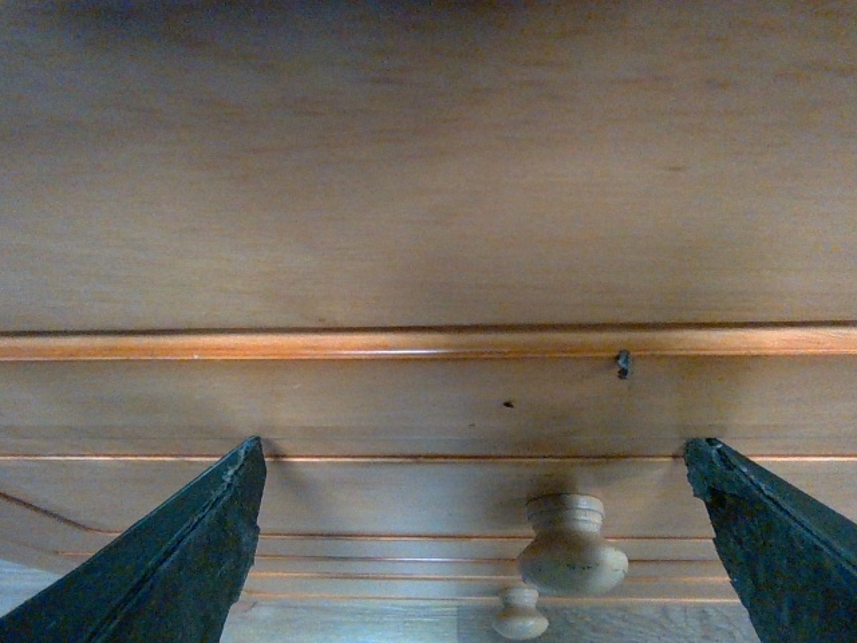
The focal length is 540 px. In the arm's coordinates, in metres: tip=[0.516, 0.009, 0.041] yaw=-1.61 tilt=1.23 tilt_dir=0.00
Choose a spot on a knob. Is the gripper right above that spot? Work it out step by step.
Knob: at (573, 556)
Going straight down, the gripper lands at: (471, 447)
Gap right in the image ≈ 0.020 m
Gap up in the image ≈ -0.012 m
Image right, in the arm's axes = (cos(yaw), sin(yaw)) = (cos(-1.61), sin(-1.61)) = (-0.039, -0.999)
Image up, in the arm's axes = (-sin(yaw), cos(yaw)) = (0.999, -0.039)
Move = gap right × image right + gap up × image up = 0.020 × (-0.039, -0.999) + (-0.012) × (0.999, -0.039) = (-0.013, -0.020) m
New position = tip + move = (0.516, 0.009) + (-0.013, -0.020) = (0.503, -0.011) m
Distance to move = √((-0.013)² + (-0.020)²) = 0.024 m
Lined up (within 0.02 m)? 0.024 ≥ 0.02, so no
